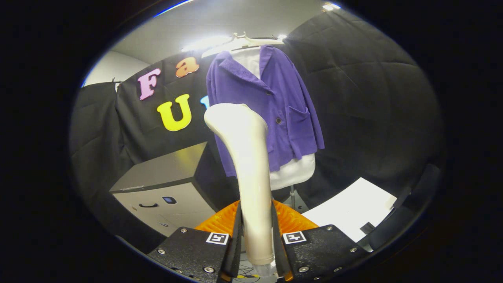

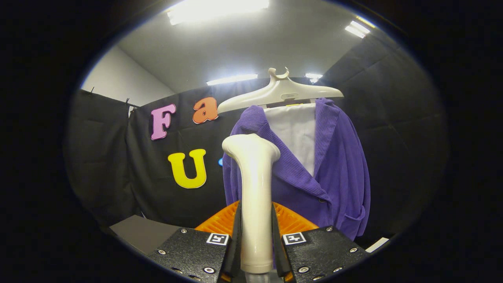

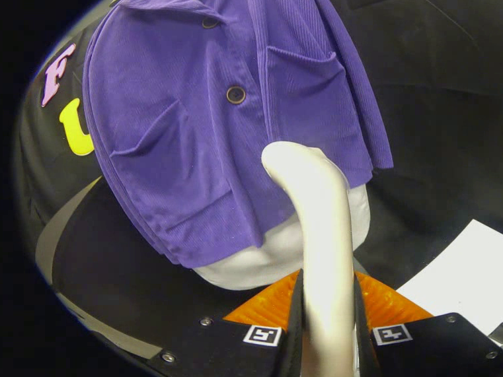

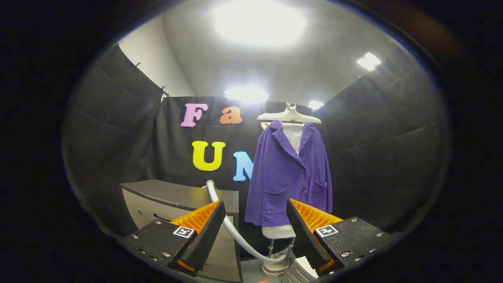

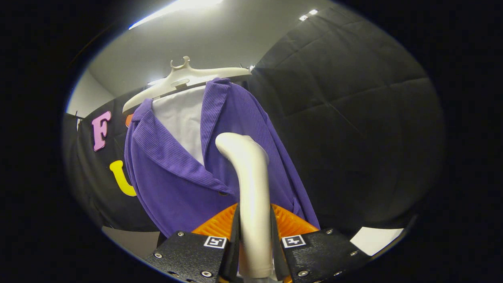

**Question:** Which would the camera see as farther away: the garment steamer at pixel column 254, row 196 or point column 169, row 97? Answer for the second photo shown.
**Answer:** point column 169, row 97

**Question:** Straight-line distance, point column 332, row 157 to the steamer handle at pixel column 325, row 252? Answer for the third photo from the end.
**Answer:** 18.5 cm

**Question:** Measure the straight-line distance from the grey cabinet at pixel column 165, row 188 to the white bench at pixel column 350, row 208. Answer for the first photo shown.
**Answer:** 68.8 cm

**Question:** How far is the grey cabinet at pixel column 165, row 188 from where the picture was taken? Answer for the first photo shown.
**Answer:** 28.2 cm

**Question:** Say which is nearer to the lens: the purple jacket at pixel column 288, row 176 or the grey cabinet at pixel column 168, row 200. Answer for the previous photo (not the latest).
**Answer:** the grey cabinet

